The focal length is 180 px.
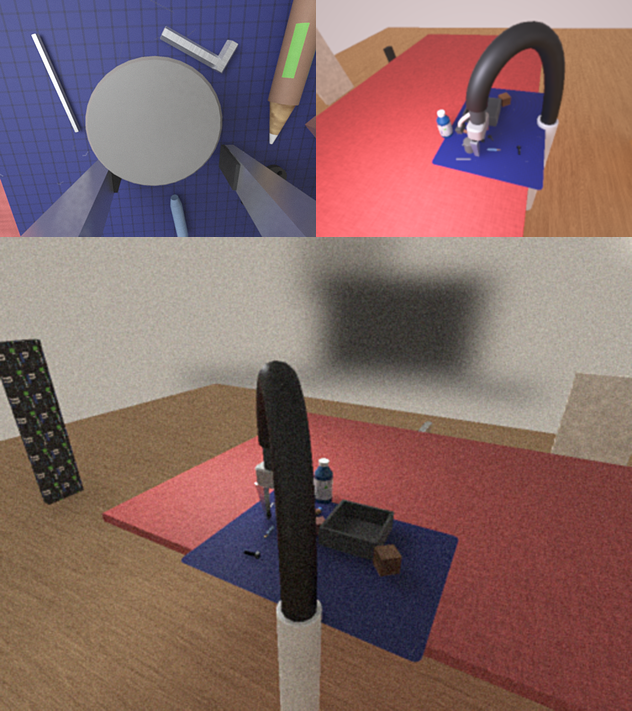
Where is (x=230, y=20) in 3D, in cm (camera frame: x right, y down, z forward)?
(4.1, -5.6, 10.0)

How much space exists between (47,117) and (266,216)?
13.0 centimetres

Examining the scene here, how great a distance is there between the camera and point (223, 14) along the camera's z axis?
0.099 m

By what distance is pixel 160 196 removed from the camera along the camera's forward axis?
133 millimetres

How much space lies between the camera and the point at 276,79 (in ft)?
0.337

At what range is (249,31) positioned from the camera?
0.336 feet

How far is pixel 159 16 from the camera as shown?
98 mm

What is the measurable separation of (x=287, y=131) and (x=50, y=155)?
16.4cm

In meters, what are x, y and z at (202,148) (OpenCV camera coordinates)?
(0.016, 0.011, 0.064)

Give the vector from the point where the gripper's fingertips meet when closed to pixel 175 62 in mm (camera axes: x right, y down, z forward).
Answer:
(-4, -43, -66)

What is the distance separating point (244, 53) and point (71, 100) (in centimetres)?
11.0

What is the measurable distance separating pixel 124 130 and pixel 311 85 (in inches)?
4.92

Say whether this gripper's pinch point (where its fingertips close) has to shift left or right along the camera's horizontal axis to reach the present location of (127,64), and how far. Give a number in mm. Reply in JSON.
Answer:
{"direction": "left", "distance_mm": 19}

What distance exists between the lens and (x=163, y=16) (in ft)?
0.323

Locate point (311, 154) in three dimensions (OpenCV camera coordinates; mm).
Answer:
(112, 26, 128)

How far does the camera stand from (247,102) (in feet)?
0.377

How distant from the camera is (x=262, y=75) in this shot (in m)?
0.110

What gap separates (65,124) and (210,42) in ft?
0.338

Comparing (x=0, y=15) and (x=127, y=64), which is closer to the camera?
(x=127, y=64)

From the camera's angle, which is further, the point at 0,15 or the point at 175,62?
the point at 0,15

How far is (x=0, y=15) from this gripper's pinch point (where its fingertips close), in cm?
12.8

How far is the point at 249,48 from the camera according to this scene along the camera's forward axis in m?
0.105

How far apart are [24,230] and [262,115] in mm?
198
